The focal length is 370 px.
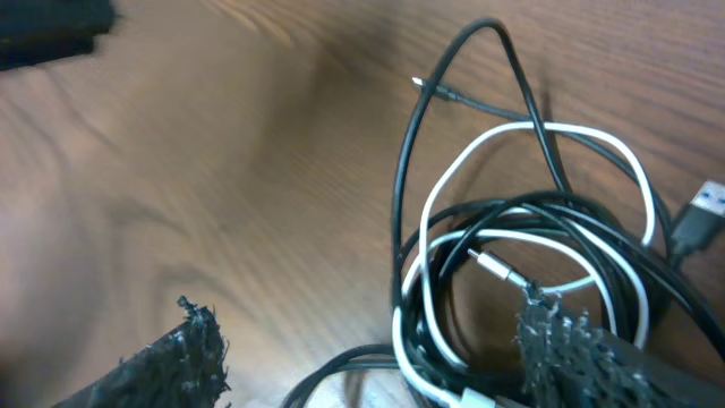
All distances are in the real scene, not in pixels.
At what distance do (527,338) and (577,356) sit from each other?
0.024m

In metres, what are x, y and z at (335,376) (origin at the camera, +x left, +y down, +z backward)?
(0.013, 0.095, -0.200)

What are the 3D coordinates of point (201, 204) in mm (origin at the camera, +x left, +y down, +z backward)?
(126, 2, -292)

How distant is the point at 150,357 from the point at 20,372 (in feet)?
1.046

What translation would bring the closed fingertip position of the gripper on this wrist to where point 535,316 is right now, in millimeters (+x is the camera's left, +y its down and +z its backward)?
(-44, -6, 3)

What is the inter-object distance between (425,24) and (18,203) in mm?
447

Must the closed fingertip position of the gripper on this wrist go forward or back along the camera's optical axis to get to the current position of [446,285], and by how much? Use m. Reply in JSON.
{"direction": "forward", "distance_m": 0.107}

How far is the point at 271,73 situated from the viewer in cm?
33.4

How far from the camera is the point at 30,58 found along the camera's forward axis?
0.160 meters

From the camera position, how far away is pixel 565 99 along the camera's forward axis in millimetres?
226

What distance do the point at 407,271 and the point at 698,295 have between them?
0.429 ft

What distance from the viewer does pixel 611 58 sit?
22.7 centimetres

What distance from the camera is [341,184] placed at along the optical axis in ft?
0.835

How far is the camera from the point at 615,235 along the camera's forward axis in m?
0.167

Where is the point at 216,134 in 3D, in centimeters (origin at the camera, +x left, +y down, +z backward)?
(12.5, -6.0, -32.3)

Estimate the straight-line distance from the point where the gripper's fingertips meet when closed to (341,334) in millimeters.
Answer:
122

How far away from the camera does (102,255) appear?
305mm

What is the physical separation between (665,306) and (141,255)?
0.336 metres

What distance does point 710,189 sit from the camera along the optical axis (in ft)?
0.579

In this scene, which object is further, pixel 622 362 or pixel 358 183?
pixel 358 183

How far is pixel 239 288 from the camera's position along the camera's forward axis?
0.246 meters

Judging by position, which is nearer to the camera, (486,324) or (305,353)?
(486,324)

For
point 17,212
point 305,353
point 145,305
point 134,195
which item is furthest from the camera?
point 17,212

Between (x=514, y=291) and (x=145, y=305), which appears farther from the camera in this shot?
(x=145, y=305)

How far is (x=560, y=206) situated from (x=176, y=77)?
382 mm

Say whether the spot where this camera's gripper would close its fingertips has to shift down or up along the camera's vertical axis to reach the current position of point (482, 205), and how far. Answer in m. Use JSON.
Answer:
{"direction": "up", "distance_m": 0.033}

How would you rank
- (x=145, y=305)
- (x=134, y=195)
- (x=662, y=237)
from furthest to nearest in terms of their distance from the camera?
1. (x=134, y=195)
2. (x=145, y=305)
3. (x=662, y=237)
